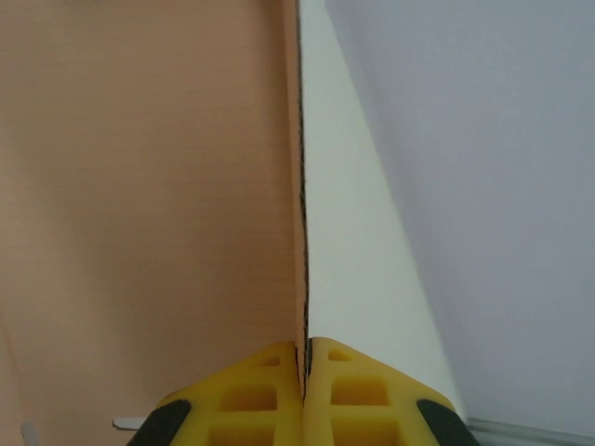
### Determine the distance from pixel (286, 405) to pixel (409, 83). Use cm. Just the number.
44.4

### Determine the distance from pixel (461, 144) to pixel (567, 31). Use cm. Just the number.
14.2

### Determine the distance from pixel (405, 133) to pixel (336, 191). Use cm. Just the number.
16.8

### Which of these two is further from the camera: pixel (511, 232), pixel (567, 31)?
pixel (511, 232)

